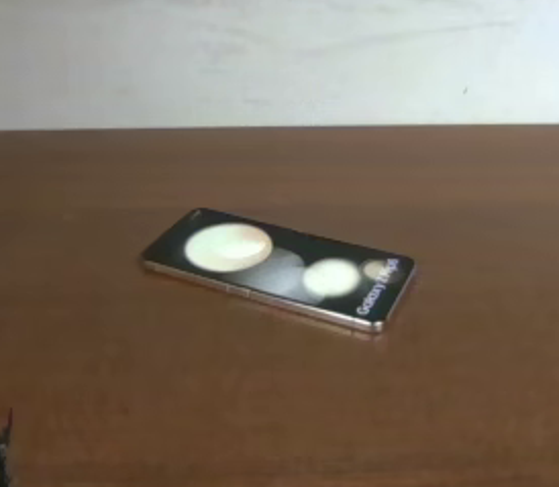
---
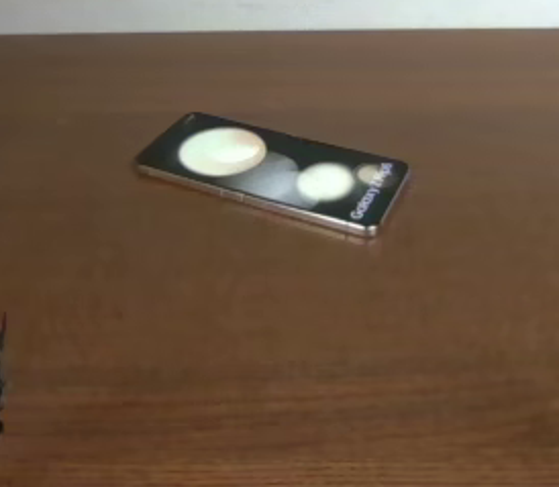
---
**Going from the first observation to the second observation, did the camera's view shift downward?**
yes

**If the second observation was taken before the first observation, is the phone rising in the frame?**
no

